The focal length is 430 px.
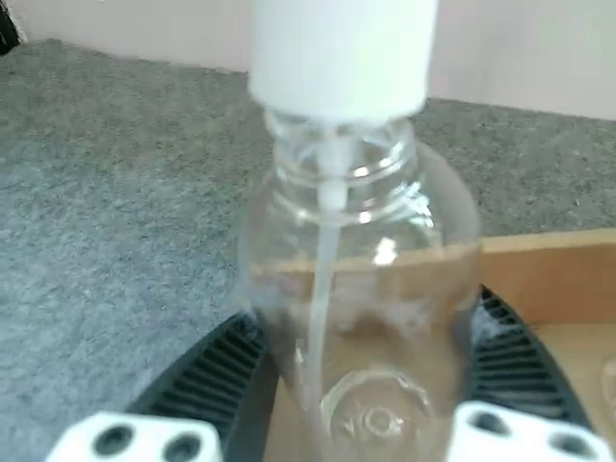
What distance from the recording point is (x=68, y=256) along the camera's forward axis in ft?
0.645

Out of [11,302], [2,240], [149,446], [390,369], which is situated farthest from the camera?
[2,240]

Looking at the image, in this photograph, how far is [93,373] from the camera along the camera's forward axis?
0.507 feet

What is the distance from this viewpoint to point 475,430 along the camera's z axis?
0.070m

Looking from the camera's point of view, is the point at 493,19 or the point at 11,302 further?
the point at 493,19

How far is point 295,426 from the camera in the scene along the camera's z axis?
0.128m

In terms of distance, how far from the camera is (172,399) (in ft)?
0.284

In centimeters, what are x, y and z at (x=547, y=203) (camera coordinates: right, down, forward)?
(10.7, -1.3, 19.5)

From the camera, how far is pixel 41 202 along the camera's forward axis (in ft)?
0.740

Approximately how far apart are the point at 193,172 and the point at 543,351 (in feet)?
0.618

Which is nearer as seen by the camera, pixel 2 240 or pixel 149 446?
pixel 149 446

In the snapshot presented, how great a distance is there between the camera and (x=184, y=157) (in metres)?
0.244

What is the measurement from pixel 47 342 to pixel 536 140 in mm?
244

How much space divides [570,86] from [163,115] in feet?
0.777

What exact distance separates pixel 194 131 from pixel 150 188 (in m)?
0.054

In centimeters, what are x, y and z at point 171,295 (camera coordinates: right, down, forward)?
(-5.5, 2.6, 17.7)

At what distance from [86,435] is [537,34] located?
0.830 feet

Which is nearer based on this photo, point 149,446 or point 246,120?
point 149,446

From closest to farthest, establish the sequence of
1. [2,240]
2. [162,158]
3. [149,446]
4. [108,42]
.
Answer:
[149,446]
[2,240]
[162,158]
[108,42]

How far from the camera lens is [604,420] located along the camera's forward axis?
12.7cm

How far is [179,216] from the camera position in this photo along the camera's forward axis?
0.688 feet

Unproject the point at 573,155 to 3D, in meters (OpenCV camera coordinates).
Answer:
(0.132, -0.038, 0.216)

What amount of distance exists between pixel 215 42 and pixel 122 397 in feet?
0.803
